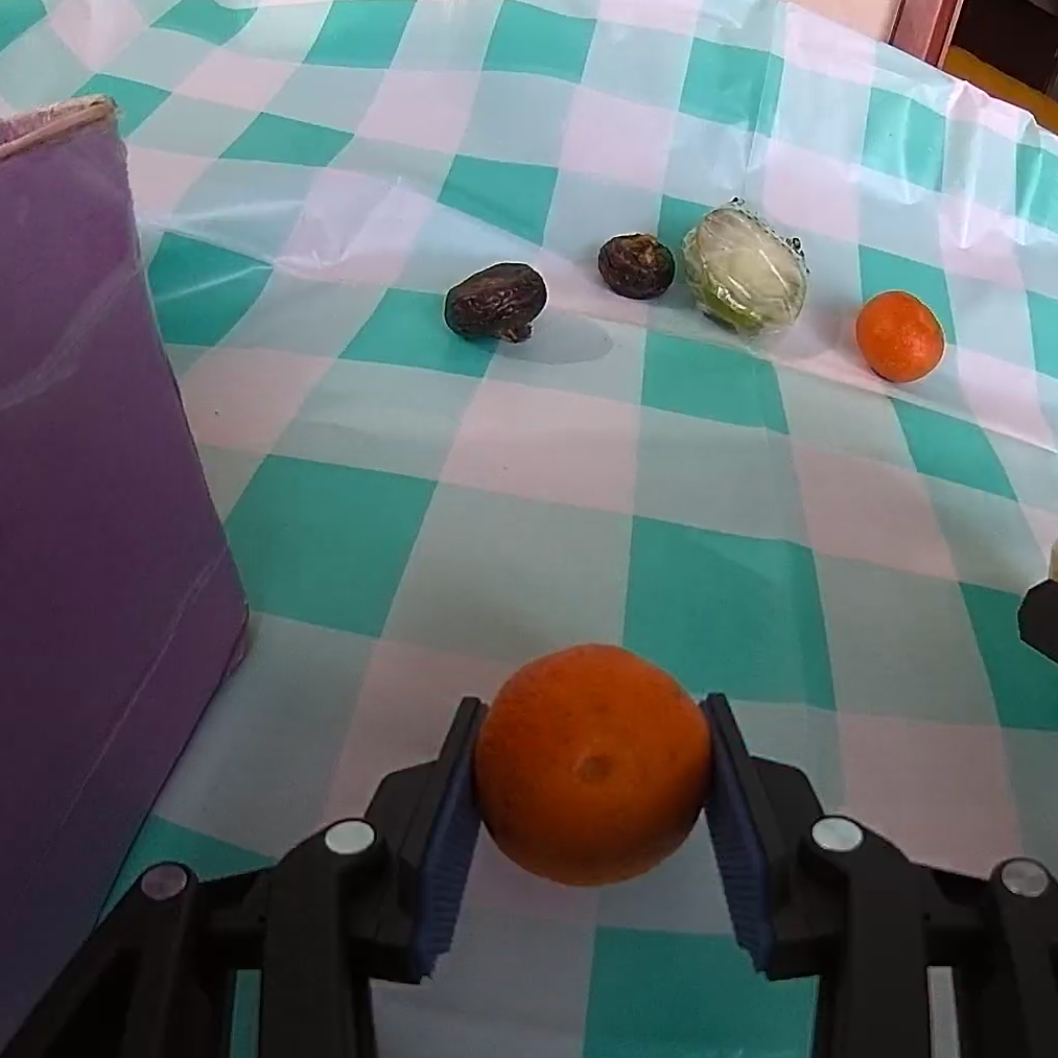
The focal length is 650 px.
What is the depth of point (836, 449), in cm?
23.0
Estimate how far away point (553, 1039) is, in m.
0.095
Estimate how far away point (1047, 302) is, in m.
0.303
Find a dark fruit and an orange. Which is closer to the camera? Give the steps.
Dark fruit: at (637, 263), depth ≈ 27.3 cm
Orange: at (590, 758), depth ≈ 9.3 cm
Comparison: 9.3 < 27.3
Closer to the camera: orange
